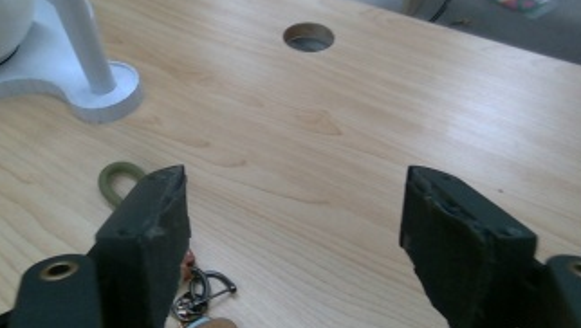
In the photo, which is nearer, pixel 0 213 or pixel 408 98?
pixel 0 213

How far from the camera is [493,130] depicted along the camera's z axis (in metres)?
0.311

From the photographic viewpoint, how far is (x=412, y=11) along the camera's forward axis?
1579mm

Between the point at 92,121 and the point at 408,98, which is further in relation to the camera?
the point at 408,98

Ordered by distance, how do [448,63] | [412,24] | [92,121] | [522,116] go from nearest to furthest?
[92,121] → [522,116] → [448,63] → [412,24]

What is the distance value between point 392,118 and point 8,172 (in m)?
0.289

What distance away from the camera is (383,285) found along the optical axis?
8.99 inches

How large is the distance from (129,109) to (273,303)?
0.192 metres

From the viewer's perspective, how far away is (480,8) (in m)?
1.670

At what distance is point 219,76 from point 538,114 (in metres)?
0.262

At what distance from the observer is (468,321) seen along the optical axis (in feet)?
0.244

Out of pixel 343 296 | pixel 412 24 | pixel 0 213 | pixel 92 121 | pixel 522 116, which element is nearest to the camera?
pixel 343 296

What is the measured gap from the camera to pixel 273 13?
0.407 meters

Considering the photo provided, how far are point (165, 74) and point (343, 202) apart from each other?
19.5 centimetres

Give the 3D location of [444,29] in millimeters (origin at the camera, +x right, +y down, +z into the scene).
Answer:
(150, -132, 396)

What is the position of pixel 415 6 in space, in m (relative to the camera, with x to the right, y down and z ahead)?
(0.487, -0.617, 1.577)

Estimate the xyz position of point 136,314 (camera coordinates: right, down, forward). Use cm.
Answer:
(-2.8, 2.7, 6.8)

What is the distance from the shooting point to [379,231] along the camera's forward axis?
250 mm

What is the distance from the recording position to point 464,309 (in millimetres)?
76

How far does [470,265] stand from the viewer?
74 millimetres

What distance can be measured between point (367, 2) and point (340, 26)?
141.8cm

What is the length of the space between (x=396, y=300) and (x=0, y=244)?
0.796 ft

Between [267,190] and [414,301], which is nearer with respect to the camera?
[414,301]
